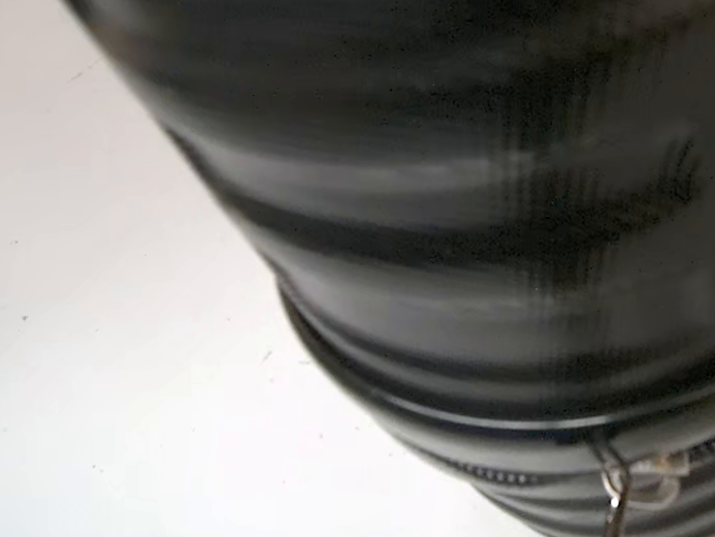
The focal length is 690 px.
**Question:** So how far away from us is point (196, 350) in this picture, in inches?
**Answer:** 12.1

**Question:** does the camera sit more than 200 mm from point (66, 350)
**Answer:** yes

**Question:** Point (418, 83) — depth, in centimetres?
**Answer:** 6.4

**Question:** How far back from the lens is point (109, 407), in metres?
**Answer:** 0.310

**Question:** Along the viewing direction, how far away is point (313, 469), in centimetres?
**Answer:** 25.1

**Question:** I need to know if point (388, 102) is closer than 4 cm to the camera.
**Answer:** no

